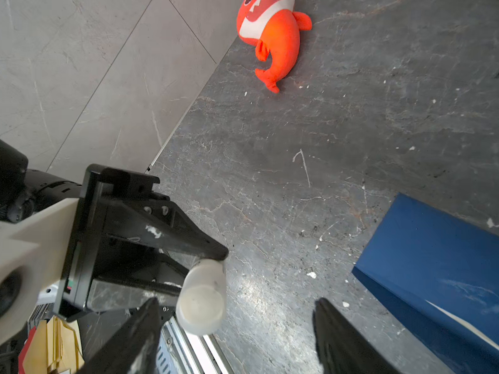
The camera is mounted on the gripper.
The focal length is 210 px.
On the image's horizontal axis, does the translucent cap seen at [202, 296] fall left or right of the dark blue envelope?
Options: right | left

left

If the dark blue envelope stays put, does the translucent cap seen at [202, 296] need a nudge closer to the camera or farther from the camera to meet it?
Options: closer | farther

farther

